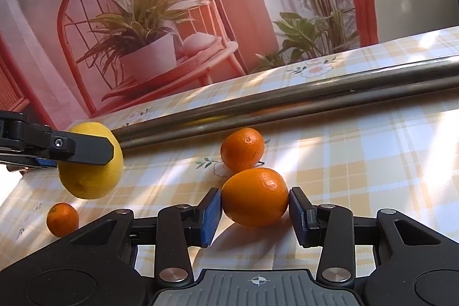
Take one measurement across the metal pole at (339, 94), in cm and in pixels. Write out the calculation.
Real span ≈ 2.7 cm
Endpoints: (336, 76), (342, 108)
Apparent span = √((342 - 336)² + (108 - 76)²) = 33 px
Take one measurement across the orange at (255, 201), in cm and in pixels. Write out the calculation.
Real span ≈ 3.0 cm
Endpoints: (255, 168), (255, 226)
Apparent span = 226 - 168 = 58 px
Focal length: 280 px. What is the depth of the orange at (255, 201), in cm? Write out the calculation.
Distance = focal length · real span / apparent span = 280 · 3.0 / 58 = 14.5 cm
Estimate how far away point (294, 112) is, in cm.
24.0
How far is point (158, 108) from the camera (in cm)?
41.2
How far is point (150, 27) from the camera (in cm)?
59.6
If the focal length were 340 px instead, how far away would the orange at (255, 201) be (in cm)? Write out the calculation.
Distance = focal length · real span / apparent span = 340 · 3.0 / 58 = 17.6 cm
